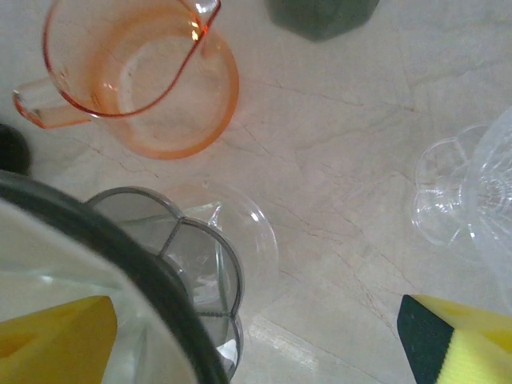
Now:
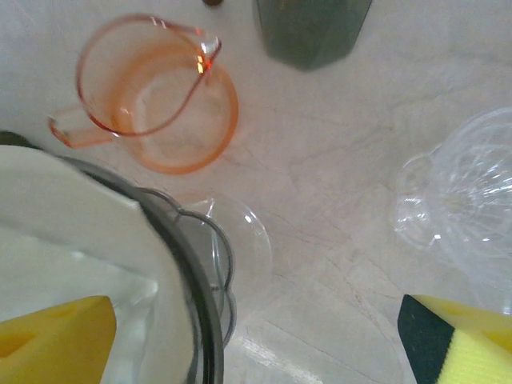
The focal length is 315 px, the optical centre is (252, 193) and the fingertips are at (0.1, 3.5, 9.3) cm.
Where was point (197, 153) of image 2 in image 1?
[192, 135]
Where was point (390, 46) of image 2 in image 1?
[414, 12]
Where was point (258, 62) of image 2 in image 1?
[261, 30]
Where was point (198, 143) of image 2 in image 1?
[192, 124]
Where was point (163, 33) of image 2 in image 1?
out of view
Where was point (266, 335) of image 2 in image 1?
[268, 336]
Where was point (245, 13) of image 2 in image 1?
out of view
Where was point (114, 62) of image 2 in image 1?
[92, 25]
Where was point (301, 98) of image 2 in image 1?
[310, 73]
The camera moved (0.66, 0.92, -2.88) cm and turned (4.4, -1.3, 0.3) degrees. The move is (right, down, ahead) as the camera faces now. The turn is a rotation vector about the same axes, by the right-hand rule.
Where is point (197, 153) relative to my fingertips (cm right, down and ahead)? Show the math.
Same point in image 1: (192, 135)
Lens distortion: small
Without the rotation = (192, 135) rotated by (-4.4, 1.3, -0.3) degrees = (200, 160)
Shift in y = 160 - 153 = 7 px, too small to triangulate
Depth by eye: about 27.0 cm
Right of the camera = (x - centre x) * depth / focal length = (197 - 252) * 27.0 / 315 = -4.7 cm
Down from the camera = (y - centre y) * depth / focal length = (153 - 193) * 27.0 / 315 = -3.4 cm
Offset = (right, down, depth) - fingertips = (-4.7, -3.4, 27.0) - (0.1, 3.5, 9.3) = (-4.8, -6.9, 17.7) cm
Would the fingertips close on that exact spot? no
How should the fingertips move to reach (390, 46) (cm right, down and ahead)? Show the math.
Same point in image 1: (414, 12)
Lens distortion: small
Without the rotation = (414, 12) rotated by (-4.4, 1.3, -0.3) degrees = (416, 40)
Shift in x = 416 - 390 = 26 px
Pixels from centre = 416 - 252 = 164 px
Depth = (focal length * move right - pixels from centre * move ahead) / shift = (315 * 0.66 - 164 * (-2.88)) / 26 = (207.9 - (-472.32)) / 26 = 680.22 / 26 = 26.2 cm
Right of the camera: about 11.6 cm
Down from the camera: about -12.4 cm
Offset = (right, down, depth) - fingertips = (11.6, -12.4, 26.2) - (0.1, 3.5, 9.3) = (11.5, -15.9, 16.9) cm
Would the fingertips close on that exact spot? no
